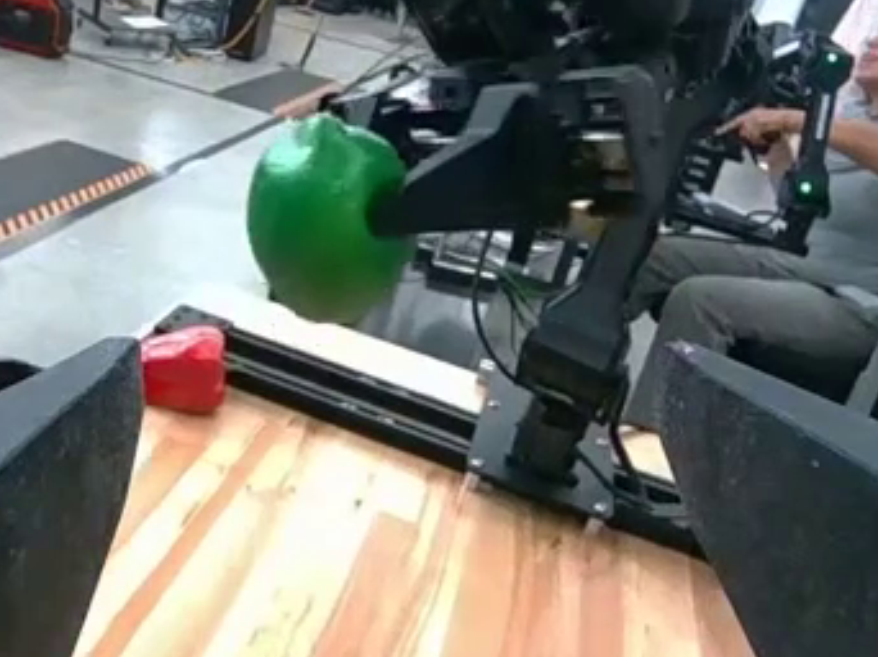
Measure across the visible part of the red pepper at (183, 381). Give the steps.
Physical size ≈ 7.0 cm
Opposite edges: (183, 329), (183, 411)
Size in the image = 411 − 329 = 82 px
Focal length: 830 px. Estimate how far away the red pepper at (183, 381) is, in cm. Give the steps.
Depth = focal length × physical size / size in the image = 830 × 7.0 / 82 = 70.9 cm
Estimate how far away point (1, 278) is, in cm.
256.4
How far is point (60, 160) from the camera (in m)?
3.546
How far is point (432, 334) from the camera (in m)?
2.504
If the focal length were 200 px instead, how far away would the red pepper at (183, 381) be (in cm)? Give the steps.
Depth = focal length × physical size / size in the image = 200 × 7.0 / 82 = 17.1 cm
